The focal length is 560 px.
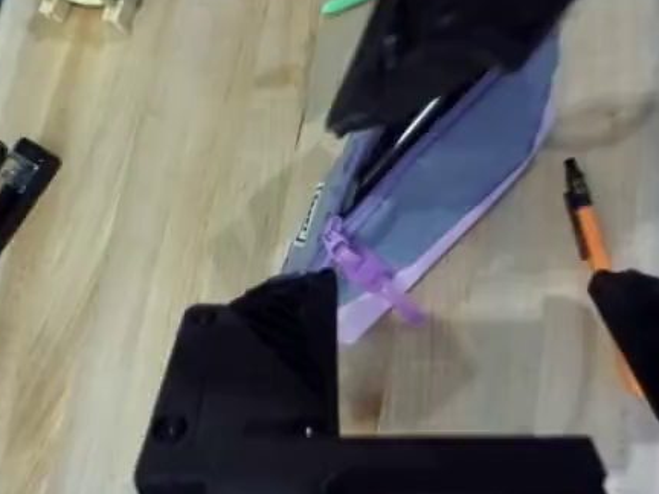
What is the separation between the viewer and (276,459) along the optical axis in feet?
0.33

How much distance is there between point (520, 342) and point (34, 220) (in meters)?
0.38

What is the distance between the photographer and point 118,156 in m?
0.45

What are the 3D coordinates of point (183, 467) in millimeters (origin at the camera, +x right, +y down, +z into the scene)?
(-26, 40, 101)

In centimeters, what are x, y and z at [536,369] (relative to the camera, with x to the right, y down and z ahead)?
(12.5, 7.4, 33.3)

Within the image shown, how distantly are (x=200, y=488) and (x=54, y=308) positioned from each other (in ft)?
1.25

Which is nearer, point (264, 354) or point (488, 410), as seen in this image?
point (264, 354)

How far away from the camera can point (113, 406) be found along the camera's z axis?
1.318ft

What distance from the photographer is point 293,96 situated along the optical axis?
41.7 cm

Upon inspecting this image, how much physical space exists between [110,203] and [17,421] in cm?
17.6

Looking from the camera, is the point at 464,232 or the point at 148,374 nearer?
the point at 464,232

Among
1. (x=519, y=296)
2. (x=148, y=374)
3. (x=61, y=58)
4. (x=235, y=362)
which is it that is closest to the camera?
(x=235, y=362)

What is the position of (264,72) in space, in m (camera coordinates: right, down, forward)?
(-0.050, -0.135, 0.428)

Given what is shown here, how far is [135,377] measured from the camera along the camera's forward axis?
1.319 feet

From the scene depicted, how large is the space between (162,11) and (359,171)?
0.948 ft

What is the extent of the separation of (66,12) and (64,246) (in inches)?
8.36

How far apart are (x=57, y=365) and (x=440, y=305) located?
28.7cm

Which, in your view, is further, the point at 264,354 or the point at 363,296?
the point at 363,296

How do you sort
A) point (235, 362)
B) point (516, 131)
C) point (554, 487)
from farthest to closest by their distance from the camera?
point (516, 131)
point (235, 362)
point (554, 487)

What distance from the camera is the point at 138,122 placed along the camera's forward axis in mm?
449

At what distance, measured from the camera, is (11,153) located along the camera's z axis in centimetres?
45.7

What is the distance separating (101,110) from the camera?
1.515 feet

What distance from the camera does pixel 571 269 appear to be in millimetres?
340
